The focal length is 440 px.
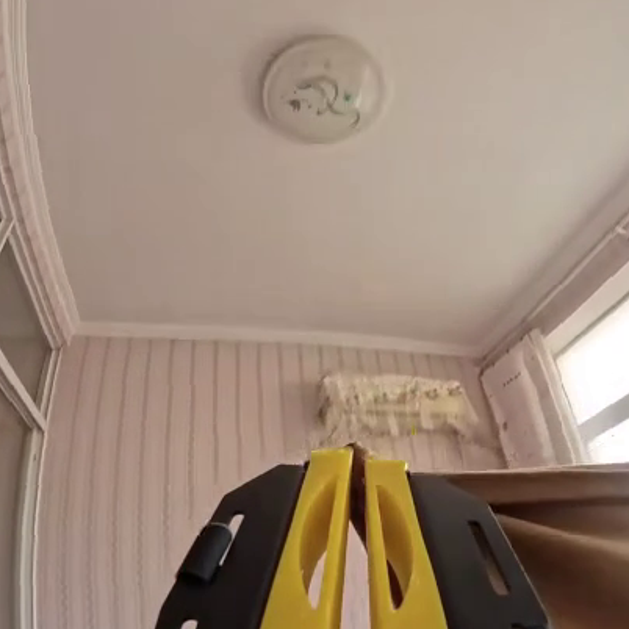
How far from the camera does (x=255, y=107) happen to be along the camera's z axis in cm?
152.0

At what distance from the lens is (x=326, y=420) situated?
7.427ft

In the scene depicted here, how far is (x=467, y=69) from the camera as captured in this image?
55.88 inches

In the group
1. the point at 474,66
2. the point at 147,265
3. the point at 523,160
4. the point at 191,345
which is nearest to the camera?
the point at 474,66

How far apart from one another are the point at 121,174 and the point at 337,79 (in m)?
0.860

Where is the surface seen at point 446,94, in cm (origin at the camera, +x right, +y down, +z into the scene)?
(44.1, -81.8, 149.9)

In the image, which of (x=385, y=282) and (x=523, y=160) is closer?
(x=523, y=160)

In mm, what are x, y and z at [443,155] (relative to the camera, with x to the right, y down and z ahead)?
(487, -651, 1699)

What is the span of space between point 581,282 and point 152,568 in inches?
101.72

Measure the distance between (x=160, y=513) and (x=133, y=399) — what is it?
611 millimetres

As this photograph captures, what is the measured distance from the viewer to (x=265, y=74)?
4.690 feet

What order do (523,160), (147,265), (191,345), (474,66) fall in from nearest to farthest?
(474,66) < (523,160) < (147,265) < (191,345)

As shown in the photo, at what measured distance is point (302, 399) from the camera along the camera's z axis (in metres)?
2.360

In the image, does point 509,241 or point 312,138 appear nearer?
point 312,138

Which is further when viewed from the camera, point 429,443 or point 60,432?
point 429,443

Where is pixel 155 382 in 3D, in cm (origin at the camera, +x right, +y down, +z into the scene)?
(-83.4, 32.0, 223.1)

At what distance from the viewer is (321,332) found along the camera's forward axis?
8.379ft

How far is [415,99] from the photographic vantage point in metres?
1.519

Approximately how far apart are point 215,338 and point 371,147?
1.346m

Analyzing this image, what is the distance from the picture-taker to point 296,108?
1.518 metres

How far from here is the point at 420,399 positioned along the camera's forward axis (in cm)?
234.0

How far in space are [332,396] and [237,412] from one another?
0.505 meters

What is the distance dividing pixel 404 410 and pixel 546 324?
0.985 metres
